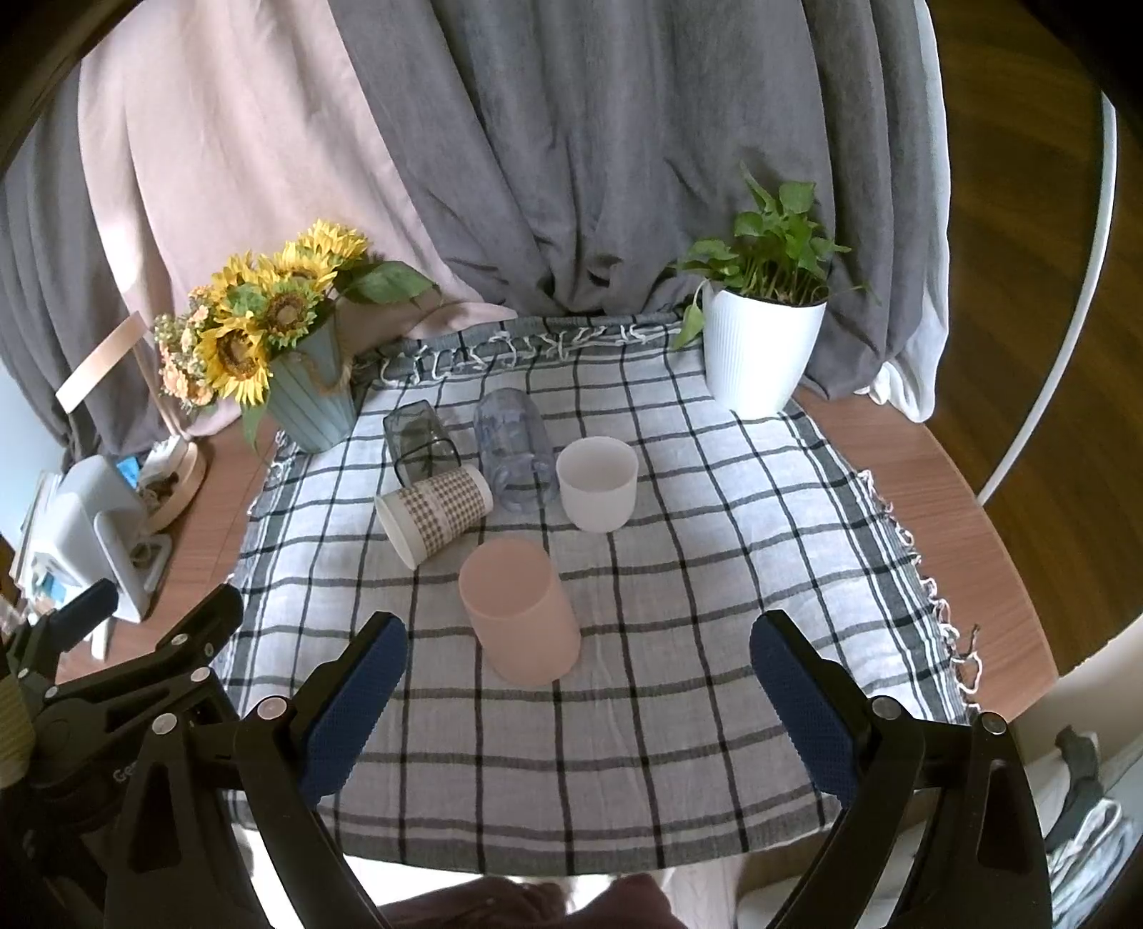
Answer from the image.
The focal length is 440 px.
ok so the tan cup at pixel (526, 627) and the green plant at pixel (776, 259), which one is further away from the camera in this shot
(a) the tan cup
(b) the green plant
b

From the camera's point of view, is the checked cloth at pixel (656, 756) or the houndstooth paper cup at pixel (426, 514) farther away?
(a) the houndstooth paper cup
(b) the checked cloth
a

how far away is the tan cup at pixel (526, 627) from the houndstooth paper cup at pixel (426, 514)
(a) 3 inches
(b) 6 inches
b

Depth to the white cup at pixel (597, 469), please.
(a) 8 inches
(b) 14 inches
b

